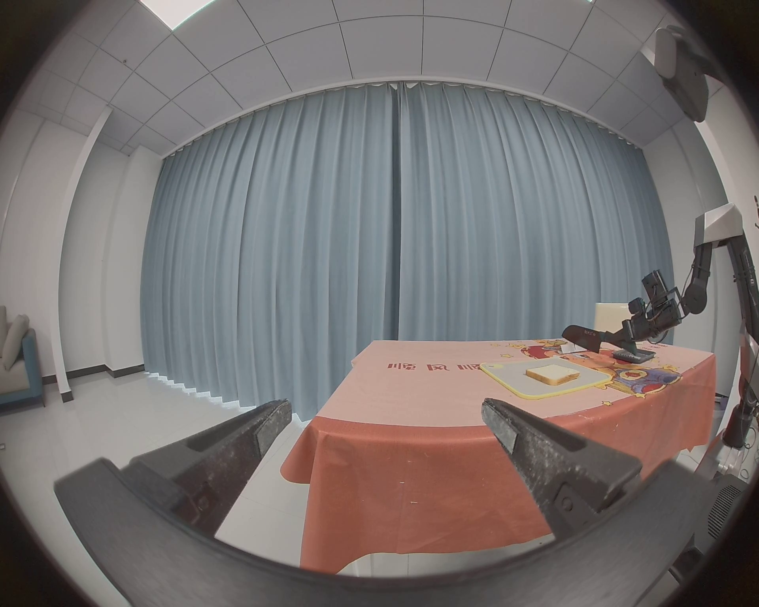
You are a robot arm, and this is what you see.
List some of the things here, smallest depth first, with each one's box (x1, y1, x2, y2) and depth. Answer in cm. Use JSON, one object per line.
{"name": "bread slice", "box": [525, 364, 580, 386], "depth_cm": 31.7}
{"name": "blue curtain", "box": [141, 85, 397, 419], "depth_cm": 138.3}

